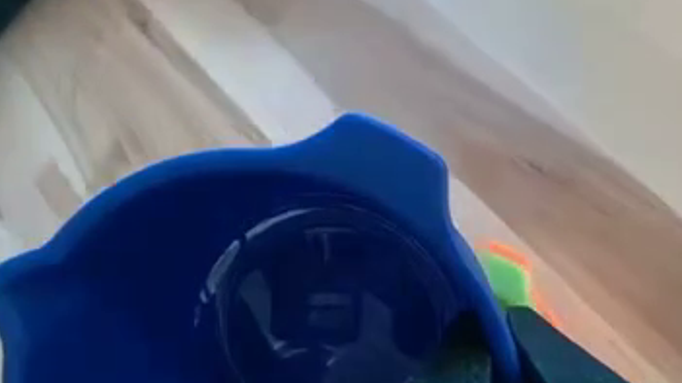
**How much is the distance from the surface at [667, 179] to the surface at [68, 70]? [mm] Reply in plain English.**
That's roughly 295 mm.

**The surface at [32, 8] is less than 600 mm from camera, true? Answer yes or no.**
yes

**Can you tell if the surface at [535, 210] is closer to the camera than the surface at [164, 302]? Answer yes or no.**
no

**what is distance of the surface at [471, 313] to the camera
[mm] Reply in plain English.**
It's about 94 mm away.

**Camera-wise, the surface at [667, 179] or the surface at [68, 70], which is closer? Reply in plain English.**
Going with the surface at [667, 179].

